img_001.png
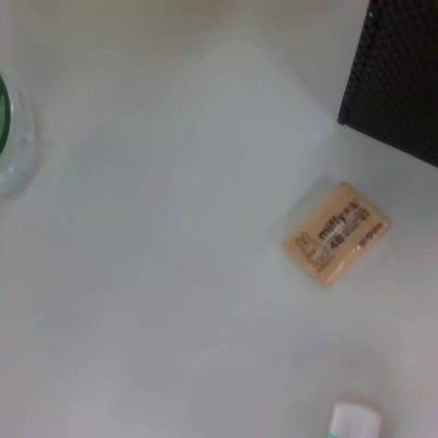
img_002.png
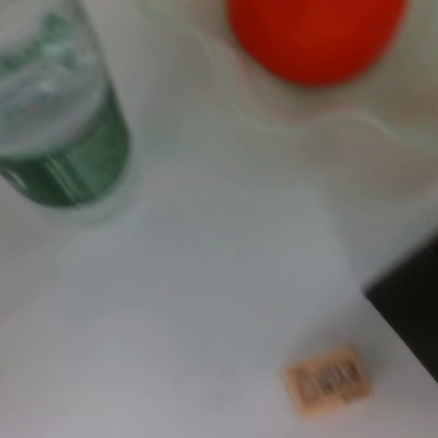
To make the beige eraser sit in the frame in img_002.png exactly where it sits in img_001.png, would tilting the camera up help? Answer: no
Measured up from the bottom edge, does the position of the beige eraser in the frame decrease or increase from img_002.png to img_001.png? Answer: increase
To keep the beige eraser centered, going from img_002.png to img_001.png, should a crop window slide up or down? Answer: up
